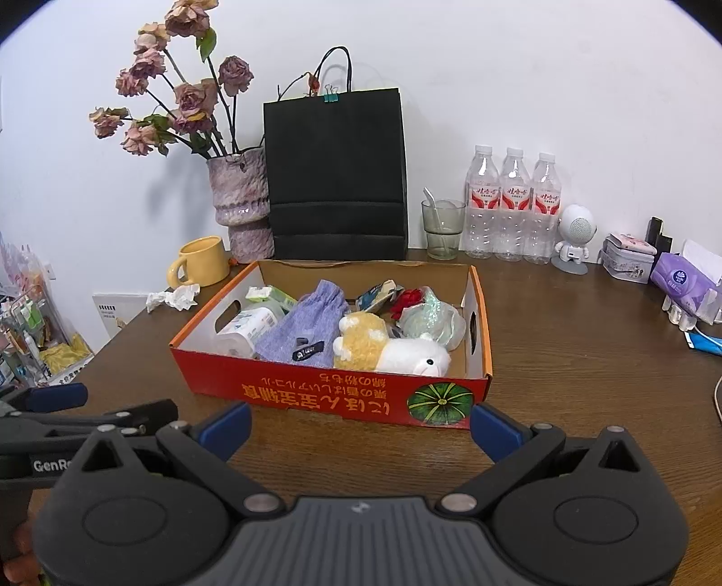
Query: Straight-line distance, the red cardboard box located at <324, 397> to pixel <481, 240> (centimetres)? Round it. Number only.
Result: 47
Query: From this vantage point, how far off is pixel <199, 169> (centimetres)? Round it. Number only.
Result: 70
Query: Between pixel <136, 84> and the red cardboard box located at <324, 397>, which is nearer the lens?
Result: red cardboard box located at <324, 397>
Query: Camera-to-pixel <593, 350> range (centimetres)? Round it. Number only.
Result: 38
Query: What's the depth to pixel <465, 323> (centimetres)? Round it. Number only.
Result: 44
